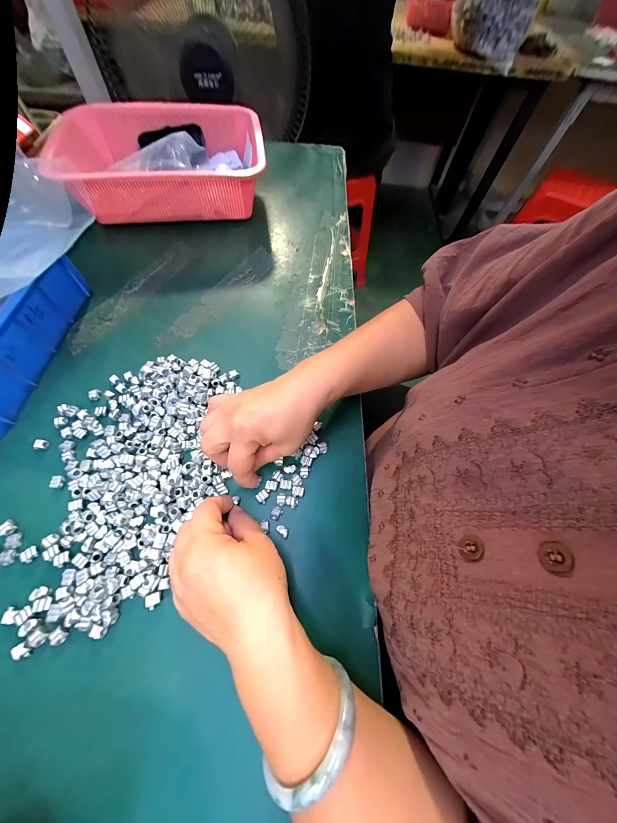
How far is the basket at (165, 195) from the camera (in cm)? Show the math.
Opposite edges: (38, 163), (265, 163)
Physical size ~ 36.0 cm
Size in the image = 265 - 38 = 227 px
Focal length ~ 280 px
Distance from the camera = focal length * physical size / size in the image = 280 * 36.0 / 227 = 44.4 cm
